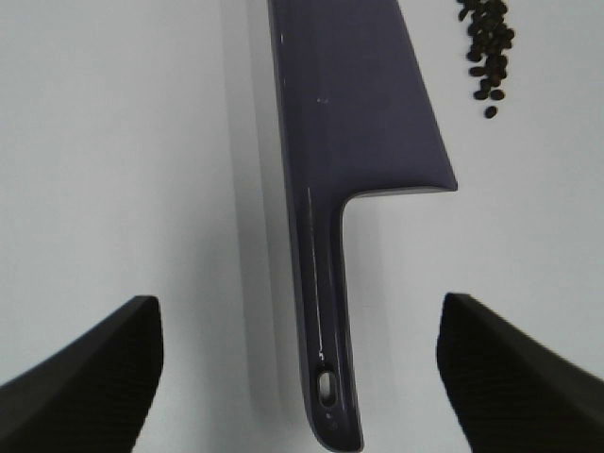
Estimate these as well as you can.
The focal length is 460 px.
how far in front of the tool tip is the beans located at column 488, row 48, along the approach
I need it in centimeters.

25.1cm.

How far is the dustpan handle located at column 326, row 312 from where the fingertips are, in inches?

6.6in.

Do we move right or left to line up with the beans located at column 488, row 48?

Right.

